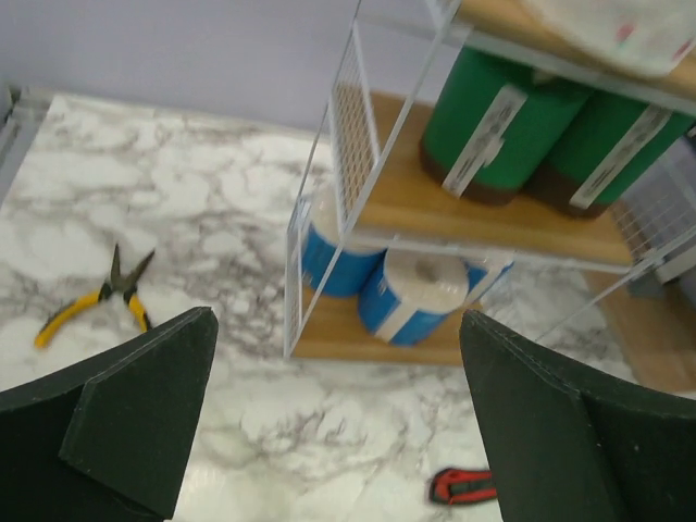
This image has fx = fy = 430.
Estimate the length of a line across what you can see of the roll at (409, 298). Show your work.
Physical size ≈ 13.1 cm
Endpoints: (360, 293), (462, 305)
Apparent size = √((462 - 360)² + (305 - 293)²) = 103 px
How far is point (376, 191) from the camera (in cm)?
35.9
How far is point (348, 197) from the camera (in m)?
0.343
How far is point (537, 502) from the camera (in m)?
0.086
